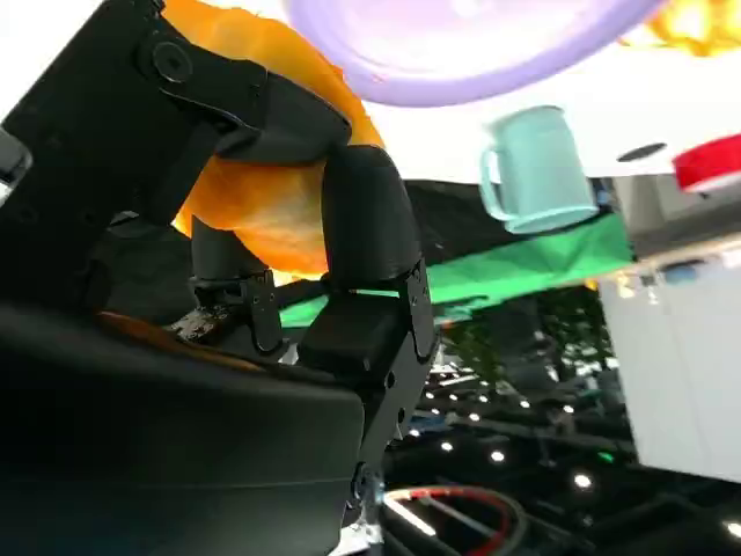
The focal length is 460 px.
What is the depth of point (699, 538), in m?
3.199
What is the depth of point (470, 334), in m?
3.364
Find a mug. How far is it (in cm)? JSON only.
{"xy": [547, 194], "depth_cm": 38.3}
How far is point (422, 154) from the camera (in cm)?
46.7
